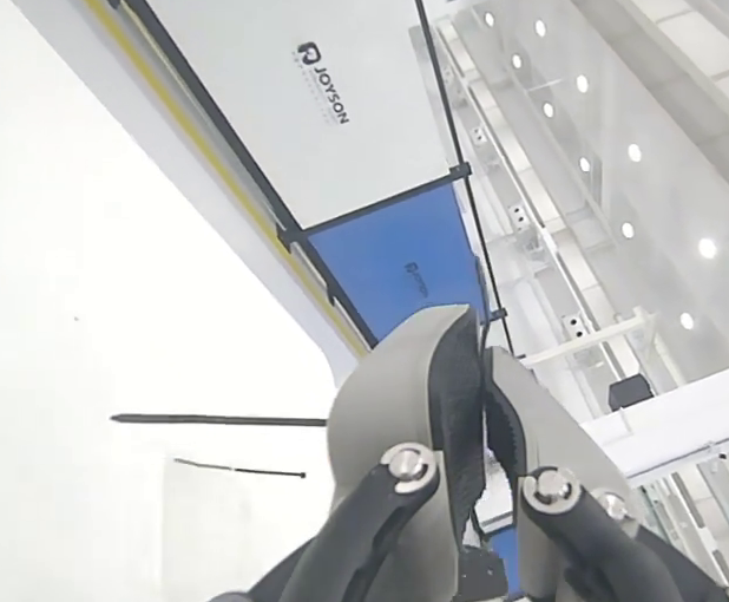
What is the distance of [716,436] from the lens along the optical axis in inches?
93.63

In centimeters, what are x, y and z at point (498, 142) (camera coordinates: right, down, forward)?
(145.7, -172.7, 586.3)

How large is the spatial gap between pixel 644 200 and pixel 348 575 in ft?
16.462

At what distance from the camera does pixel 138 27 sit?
2128mm

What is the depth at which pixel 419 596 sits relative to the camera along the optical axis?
0.307 ft

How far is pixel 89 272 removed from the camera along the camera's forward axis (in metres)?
0.384

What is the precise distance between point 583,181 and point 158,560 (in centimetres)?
575.5

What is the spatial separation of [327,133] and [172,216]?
1975mm

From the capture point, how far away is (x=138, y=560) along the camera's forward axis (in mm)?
315

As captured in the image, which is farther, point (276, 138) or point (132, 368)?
point (276, 138)

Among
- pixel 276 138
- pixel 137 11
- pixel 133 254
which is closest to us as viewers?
pixel 133 254

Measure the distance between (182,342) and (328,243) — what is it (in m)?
2.405

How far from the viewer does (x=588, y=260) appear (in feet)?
17.111

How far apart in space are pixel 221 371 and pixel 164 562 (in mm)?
191

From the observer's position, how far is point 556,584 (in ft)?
0.266

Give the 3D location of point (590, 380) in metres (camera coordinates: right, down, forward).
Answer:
(2.050, 0.721, 4.636)

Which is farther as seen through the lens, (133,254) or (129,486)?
(133,254)

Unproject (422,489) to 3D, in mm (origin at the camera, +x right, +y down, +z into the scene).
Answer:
(9, 31, 86)

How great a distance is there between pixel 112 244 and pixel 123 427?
0.135 metres

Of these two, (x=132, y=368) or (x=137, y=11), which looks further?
(x=137, y=11)

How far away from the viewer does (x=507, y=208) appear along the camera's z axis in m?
5.501

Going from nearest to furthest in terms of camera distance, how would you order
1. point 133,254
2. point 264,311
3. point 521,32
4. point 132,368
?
point 132,368
point 133,254
point 264,311
point 521,32

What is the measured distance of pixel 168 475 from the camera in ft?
1.220
